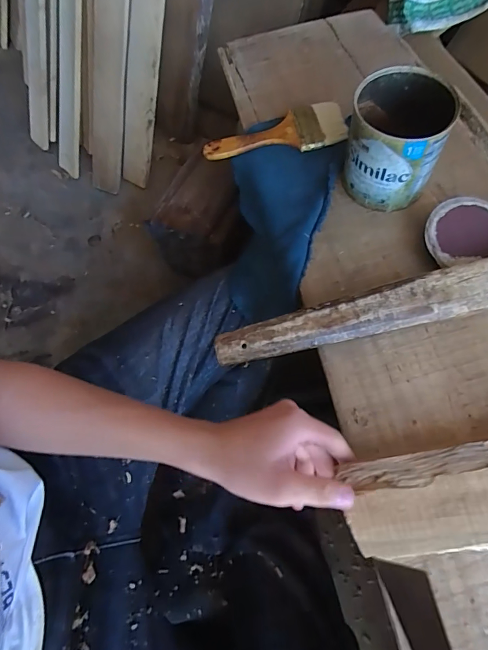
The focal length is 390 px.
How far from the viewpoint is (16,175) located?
38.24 inches

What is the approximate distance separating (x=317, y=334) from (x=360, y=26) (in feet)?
1.760

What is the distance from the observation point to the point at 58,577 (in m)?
0.380

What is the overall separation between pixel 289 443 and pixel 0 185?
101.2 cm

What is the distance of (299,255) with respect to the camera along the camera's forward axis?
1.423 ft

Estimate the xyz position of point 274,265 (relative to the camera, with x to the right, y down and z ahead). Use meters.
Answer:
(0.037, -0.074, 0.464)

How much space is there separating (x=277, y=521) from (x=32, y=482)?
1.073 ft

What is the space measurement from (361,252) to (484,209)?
5.51 inches

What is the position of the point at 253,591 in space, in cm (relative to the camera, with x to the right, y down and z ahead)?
(1.4, 33.4, 53.3)

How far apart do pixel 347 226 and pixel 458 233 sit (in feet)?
0.391

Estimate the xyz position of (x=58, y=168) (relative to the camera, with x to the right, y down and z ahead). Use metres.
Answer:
(-0.460, -0.394, 0.953)

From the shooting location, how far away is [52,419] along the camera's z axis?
1.207 feet

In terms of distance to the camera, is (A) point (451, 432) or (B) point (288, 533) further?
(B) point (288, 533)

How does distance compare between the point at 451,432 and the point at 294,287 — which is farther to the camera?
the point at 294,287

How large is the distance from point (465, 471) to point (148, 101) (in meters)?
0.845

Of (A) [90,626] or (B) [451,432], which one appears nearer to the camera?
(B) [451,432]

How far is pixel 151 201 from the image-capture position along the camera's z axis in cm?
88.6

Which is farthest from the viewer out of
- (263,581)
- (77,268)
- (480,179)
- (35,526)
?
(77,268)

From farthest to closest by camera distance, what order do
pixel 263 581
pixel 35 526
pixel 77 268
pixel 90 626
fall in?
pixel 77 268, pixel 263 581, pixel 90 626, pixel 35 526

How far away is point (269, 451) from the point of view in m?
0.312

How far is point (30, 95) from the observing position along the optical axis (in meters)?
1.039

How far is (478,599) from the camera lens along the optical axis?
1.068ft

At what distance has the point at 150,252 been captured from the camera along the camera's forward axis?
83.3 centimetres
